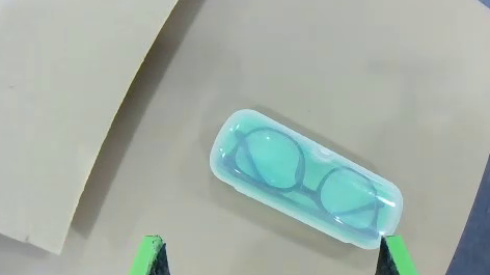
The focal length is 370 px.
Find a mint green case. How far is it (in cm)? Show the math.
Location: (275, 166)
Opposite edges: (217, 136), (396, 225)
Size in pixels = √((396 − 217)² + (225 − 136)²) = 200 px
True size ≈ 16.4 cm
Depth = focal length × true size / size in pixels = 370 × 16.4 / 200 = 30.3 cm
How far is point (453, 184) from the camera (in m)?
0.343
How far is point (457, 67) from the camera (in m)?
0.356
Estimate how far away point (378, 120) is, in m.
0.332
